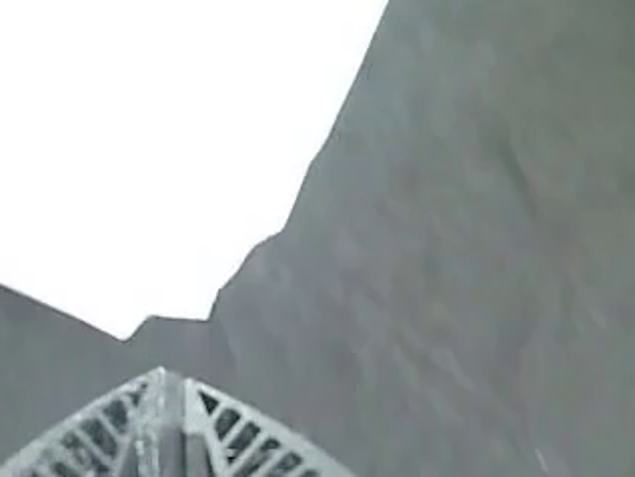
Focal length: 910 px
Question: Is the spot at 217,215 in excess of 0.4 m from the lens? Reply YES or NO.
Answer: NO

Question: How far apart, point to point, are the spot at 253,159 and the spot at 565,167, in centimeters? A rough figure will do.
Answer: 7 cm

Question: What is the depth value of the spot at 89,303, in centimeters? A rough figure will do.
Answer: 21 cm from the camera.

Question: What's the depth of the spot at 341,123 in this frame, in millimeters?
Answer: About 213 mm from the camera.

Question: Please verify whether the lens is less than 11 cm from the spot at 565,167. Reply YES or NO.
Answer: NO

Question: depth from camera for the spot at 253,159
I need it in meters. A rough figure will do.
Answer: Approximately 0.21 m.

